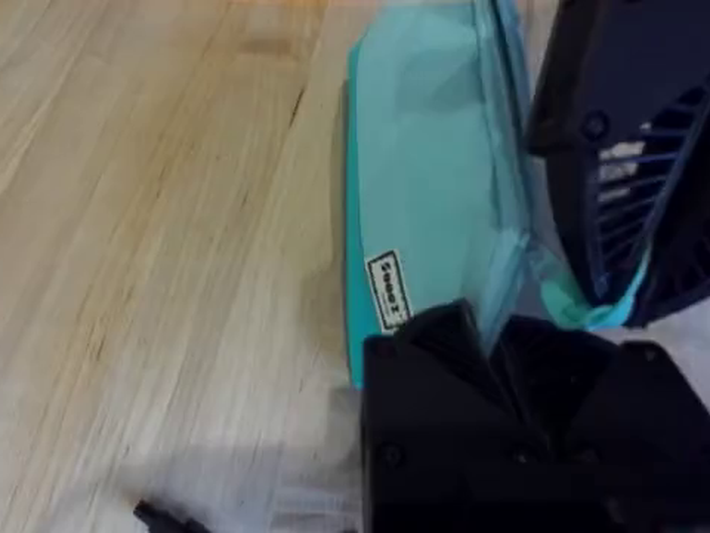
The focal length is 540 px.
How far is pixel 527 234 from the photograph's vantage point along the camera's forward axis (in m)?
0.178

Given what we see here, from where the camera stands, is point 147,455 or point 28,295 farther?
point 28,295

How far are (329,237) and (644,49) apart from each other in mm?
182

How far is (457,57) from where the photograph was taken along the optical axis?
0.694 ft

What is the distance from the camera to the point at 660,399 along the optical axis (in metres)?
0.118

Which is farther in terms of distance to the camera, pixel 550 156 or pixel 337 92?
pixel 337 92

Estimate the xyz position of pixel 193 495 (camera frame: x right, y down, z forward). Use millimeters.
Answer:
(-72, 101, 237)

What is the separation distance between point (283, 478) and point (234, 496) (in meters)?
0.022

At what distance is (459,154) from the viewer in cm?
20.5

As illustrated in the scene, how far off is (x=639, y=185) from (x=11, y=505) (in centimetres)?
27.3

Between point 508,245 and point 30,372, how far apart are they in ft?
0.737

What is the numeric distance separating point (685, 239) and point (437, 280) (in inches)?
3.22

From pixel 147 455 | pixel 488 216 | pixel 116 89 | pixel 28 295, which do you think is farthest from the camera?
pixel 116 89

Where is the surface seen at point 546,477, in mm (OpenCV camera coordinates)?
(33, 36, 93)

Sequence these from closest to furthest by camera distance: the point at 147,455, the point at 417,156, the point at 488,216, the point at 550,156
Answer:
1. the point at 550,156
2. the point at 488,216
3. the point at 417,156
4. the point at 147,455

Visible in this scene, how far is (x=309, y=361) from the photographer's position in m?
0.263

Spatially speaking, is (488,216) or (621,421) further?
(488,216)

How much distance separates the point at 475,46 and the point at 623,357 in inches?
5.14

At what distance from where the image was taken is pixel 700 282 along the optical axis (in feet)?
0.528

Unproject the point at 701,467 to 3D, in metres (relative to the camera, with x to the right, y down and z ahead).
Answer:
(0.061, 0.035, 0.094)

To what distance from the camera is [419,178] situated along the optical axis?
21.5 centimetres

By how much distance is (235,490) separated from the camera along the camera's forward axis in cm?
23.9

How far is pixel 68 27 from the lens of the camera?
1.107 ft
